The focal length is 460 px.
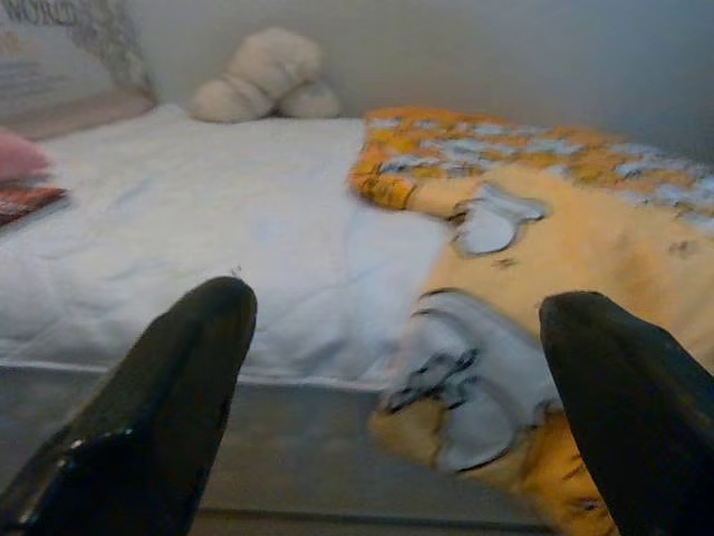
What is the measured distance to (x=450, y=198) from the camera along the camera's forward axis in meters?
0.669

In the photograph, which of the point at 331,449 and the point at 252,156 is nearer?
the point at 331,449

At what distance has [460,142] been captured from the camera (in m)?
1.159

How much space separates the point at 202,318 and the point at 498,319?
0.441 m

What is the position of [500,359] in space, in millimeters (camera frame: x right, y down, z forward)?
(148, 93, 478)

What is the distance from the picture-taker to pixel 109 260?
55.7cm

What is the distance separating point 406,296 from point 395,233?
0.448ft

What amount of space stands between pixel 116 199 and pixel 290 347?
0.437 m

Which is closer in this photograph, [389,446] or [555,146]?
[389,446]

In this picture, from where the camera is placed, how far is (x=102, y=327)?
50.0 cm

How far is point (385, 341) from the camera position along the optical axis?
49.6 centimetres

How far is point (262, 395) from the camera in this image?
50.1cm

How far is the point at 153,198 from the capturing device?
2.433ft

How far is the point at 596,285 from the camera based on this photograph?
493 mm

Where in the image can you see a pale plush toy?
(262, 73)

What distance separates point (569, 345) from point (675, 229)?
1.809ft

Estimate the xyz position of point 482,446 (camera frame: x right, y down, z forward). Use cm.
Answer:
(13.2, 18.8, 48.8)

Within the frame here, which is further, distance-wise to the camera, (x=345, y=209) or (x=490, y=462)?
(x=345, y=209)
